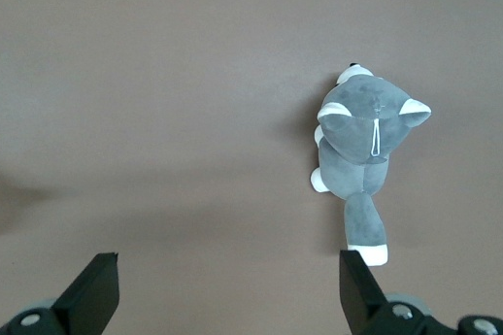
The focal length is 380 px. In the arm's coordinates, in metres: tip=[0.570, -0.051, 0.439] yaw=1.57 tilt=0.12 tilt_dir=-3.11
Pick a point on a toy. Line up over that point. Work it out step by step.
Toy: at (366, 116)
Where the gripper would land: (245, 157)
Offset right in the picture ≈ 0.150 m
Offset up in the picture ≈ 0.063 m
Picture right, in the arm's axes = (cos(yaw), sin(yaw)) = (cos(1.57), sin(1.57)) = (0.001, 1.000)
Picture up, in the arm's axes = (-sin(yaw), cos(yaw)) = (-1.000, 0.001)
Move = offset right × picture right + offset up × picture up = 0.150 × (0.001, 1.000) + 0.063 × (-1.000, 0.001) = (-0.063, 0.150) m
Goal = tip + move = (0.570, -0.051) + (-0.063, 0.150) = (0.507, 0.099) m
Length of the move = √((-0.063)² + 0.150²) = 0.163 m
Already lined up (within 0.02 m)? 0.163 ≥ 0.02, so no
